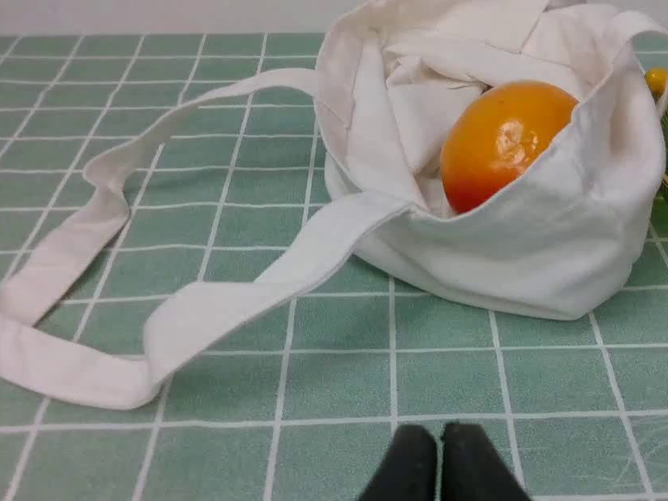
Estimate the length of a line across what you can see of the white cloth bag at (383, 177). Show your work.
True span ≈ 30.9 cm
Opposite edges: (36, 247), (660, 122)
Span in pixels = √((660 − 36)² + (247 − 122)²) = 636 px
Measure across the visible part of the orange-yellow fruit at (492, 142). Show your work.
True span ≈ 7.1 cm
Opposite edges: (445, 193), (548, 84)
Span in pixels = √((548 − 445)² + (193 − 84)²) = 150 px
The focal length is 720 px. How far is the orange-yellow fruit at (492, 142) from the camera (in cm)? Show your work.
Distance from the camera = focal length × true span / span in pixels = 720 × 7.1 / 150 = 34.1 cm
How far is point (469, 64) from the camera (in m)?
0.43
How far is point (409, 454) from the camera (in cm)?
10.3
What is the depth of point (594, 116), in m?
0.31
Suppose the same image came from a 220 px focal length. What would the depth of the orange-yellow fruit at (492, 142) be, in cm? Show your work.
Distance from the camera = focal length × true span / span in pixels = 220 × 7.1 / 150 = 10.4 cm
